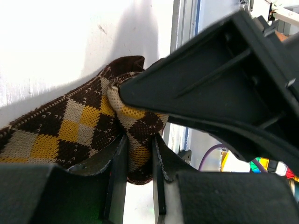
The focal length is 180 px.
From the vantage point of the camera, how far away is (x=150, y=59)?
192mm

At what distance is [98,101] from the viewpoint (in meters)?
0.123

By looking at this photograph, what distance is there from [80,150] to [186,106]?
72mm

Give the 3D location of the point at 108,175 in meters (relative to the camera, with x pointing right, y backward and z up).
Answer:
(-0.017, -0.077, -0.026)

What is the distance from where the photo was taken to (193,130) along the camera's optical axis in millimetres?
345

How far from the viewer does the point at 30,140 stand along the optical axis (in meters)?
0.092

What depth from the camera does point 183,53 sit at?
4.32 inches

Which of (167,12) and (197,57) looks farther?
(167,12)

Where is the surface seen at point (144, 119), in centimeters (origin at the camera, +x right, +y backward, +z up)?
(-0.3, -12.4, -0.4)

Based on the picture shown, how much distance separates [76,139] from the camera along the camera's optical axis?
0.369ft

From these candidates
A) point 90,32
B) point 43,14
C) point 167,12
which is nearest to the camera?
point 43,14

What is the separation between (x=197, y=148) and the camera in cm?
39.6

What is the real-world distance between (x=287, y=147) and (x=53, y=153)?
12.5 cm

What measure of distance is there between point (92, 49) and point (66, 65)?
25mm

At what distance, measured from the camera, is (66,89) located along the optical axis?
11.2 centimetres

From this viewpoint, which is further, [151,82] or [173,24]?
[173,24]

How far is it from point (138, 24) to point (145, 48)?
0.023m
